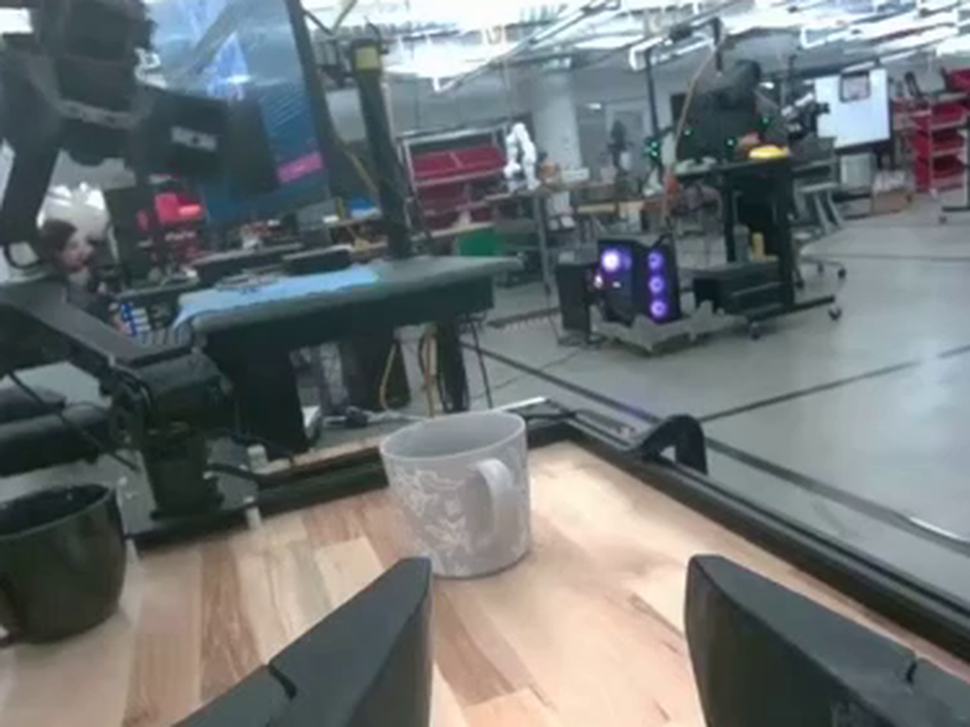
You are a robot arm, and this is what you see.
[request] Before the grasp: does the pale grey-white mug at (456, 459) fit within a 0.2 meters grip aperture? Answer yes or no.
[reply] yes
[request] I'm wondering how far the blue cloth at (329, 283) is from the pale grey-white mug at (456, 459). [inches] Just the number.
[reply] 29.5
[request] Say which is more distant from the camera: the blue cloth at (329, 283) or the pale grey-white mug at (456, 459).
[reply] blue cloth
